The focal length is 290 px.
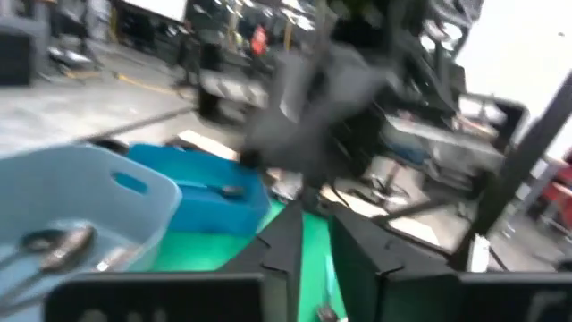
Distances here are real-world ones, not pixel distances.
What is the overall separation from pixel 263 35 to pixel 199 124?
1792 mm

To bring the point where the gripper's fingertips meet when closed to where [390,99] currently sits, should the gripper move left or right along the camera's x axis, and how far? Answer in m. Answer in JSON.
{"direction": "right", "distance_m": 0.040}

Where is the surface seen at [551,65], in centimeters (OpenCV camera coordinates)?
(326.5, -121.6, 356.1)

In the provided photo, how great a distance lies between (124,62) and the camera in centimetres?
424.7

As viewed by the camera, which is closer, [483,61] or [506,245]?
[506,245]

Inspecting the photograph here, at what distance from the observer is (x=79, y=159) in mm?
386

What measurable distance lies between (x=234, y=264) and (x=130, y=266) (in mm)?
305

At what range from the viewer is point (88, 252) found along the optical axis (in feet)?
1.214

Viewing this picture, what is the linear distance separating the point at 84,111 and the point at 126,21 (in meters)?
2.901

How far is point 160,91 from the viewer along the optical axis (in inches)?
144.26

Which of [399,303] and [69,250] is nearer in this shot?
[399,303]

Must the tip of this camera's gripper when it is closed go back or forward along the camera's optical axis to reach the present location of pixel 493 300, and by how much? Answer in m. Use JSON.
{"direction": "back", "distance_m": 0.074}

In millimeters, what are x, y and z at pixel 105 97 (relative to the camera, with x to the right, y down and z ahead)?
(-1874, -669, 2922)

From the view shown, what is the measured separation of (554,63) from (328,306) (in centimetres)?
470.9

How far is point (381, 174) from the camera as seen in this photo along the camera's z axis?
114.66 inches

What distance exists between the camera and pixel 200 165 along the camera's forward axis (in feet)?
2.000

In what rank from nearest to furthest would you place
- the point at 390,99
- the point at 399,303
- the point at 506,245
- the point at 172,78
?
the point at 399,303, the point at 390,99, the point at 506,245, the point at 172,78

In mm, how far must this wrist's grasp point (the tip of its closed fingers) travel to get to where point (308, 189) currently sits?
568

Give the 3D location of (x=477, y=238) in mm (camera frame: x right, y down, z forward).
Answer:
(391, 155, 595)

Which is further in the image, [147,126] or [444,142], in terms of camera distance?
[147,126]

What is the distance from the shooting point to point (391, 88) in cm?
14.1

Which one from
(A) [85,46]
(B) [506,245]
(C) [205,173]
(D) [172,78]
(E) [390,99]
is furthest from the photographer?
(D) [172,78]

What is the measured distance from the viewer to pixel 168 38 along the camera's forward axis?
4705mm

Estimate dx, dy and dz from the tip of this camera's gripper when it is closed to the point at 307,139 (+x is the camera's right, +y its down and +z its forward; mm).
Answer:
(-3, -29, 12)

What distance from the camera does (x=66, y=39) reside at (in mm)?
3475

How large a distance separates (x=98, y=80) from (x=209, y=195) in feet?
11.558

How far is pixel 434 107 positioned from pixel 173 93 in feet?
13.251
